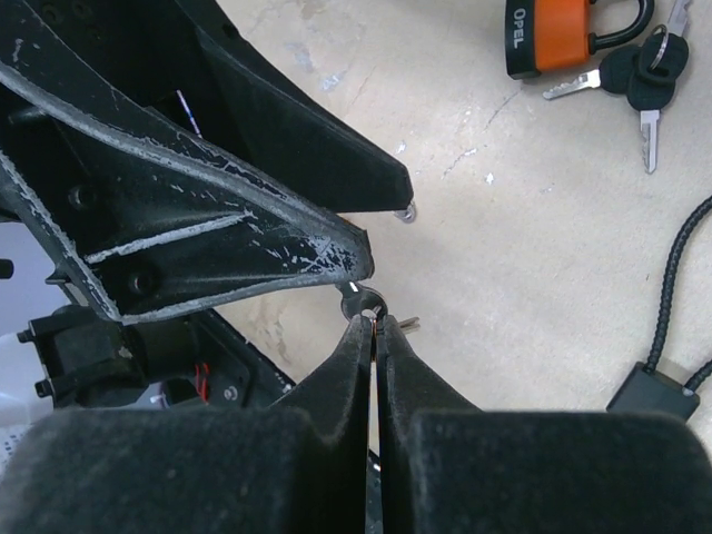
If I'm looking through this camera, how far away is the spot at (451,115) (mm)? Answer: 316 mm.
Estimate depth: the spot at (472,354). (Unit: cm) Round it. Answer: 32 cm.
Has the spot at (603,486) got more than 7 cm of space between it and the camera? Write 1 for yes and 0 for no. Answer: 0
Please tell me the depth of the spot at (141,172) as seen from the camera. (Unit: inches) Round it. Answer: 5 in.
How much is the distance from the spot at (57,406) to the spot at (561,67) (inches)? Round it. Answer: 17 in.
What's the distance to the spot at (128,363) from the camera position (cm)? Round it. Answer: 42 cm.
